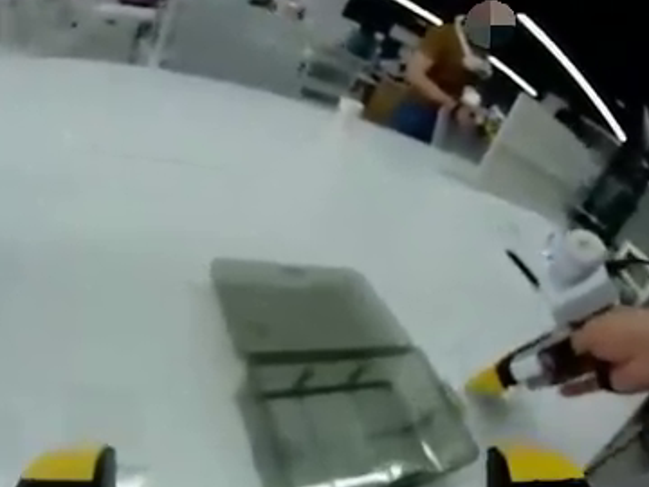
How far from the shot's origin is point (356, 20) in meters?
3.554

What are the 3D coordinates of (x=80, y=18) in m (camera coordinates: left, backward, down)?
(1.374, -1.627, -1.377)

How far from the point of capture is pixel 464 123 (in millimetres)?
1562

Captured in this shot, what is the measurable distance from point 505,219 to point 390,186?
48.5 centimetres

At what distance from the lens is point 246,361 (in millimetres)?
252

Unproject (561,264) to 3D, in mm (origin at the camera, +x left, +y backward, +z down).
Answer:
(-213, -298, 13)

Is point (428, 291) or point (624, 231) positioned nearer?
point (428, 291)

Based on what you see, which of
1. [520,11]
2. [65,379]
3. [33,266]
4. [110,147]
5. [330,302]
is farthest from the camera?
[520,11]

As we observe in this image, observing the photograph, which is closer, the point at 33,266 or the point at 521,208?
the point at 33,266

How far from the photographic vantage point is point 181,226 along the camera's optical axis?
40.6 cm

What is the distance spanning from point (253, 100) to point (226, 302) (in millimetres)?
817

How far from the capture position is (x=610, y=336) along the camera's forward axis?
24.8 centimetres

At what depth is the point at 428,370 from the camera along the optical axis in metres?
0.314

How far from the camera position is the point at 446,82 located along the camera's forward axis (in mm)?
1594

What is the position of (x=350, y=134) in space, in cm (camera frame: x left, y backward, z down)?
(-7.6, -105.8, -30.9)

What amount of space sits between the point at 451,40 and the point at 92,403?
1852mm

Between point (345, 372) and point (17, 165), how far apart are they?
469mm

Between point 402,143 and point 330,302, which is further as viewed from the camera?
point 402,143

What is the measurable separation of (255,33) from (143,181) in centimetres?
99.9

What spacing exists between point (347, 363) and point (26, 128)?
1.893 feet

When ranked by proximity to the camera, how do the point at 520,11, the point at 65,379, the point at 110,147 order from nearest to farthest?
1. the point at 65,379
2. the point at 110,147
3. the point at 520,11

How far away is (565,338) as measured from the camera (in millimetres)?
292

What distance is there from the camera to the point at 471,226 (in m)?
0.847
